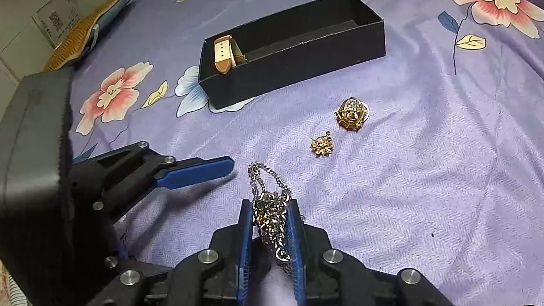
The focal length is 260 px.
- Could you estimate how far the purple flowered bedspread near 469,179 is from the camera in mm?
- 135 mm.
- Quick check: the small gold charm near 352,113 wider than 10 mm?
- Yes.
- Depth estimate for the small gold charm near 352,113, please. (Unit: mm)
- 199 mm.
- What's the length of the vector from the small gold charm near 352,113 to the purple flowered bedspread near 469,179 in mm?
- 106 mm.
